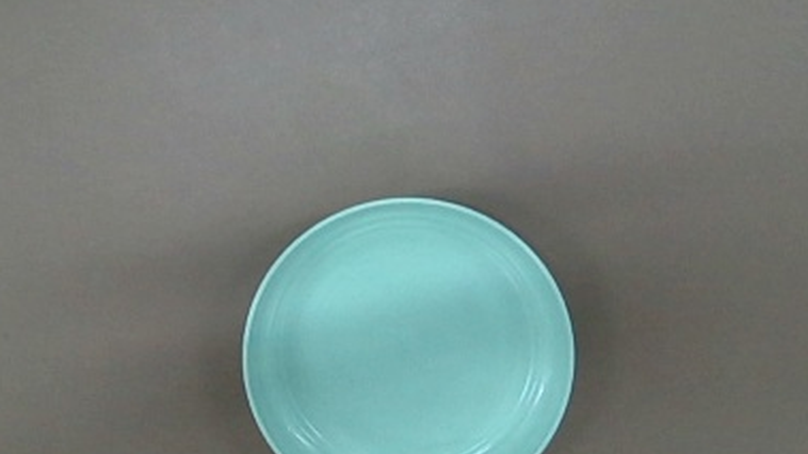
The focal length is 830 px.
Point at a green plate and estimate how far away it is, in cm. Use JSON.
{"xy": [408, 331], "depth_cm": 51.4}
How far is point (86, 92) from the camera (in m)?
0.507
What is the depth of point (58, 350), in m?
0.527
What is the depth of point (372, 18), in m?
0.497
